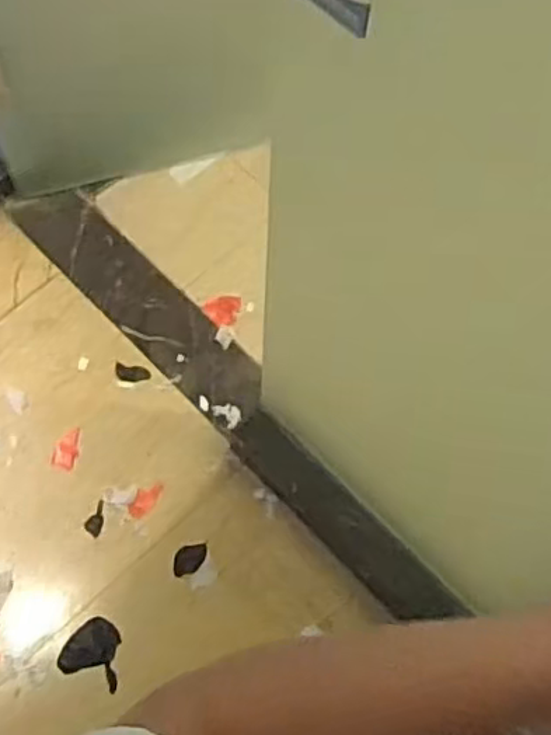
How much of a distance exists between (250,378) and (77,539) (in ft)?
1.421

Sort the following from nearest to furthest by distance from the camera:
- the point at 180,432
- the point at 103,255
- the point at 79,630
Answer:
1. the point at 79,630
2. the point at 180,432
3. the point at 103,255

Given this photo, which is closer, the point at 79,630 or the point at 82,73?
the point at 79,630

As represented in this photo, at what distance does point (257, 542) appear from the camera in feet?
4.643

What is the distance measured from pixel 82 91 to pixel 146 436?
694 millimetres

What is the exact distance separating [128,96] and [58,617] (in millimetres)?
1033

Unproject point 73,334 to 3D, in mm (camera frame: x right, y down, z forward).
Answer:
(-395, -64, 1578)

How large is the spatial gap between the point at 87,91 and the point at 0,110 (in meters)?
0.177

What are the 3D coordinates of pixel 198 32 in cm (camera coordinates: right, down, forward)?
(-15.5, -66.2, 165.4)

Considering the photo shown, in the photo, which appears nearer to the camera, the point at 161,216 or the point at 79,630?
the point at 79,630

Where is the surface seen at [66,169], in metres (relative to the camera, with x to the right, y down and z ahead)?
(-0.428, -0.405, 1.671)

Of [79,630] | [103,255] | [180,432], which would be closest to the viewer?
[79,630]

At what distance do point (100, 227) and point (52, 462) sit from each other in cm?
51.9

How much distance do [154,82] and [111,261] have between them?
1.222 ft

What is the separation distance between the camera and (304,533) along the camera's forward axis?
1416mm

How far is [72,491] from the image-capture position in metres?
1.446

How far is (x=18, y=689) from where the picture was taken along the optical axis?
1294mm

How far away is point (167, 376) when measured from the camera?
155.6 cm

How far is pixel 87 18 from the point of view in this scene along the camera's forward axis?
1.551m

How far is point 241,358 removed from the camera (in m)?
1.555

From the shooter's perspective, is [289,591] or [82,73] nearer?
[289,591]

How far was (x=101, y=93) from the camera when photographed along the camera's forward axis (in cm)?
164.0

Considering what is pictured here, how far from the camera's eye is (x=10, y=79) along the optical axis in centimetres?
152.0
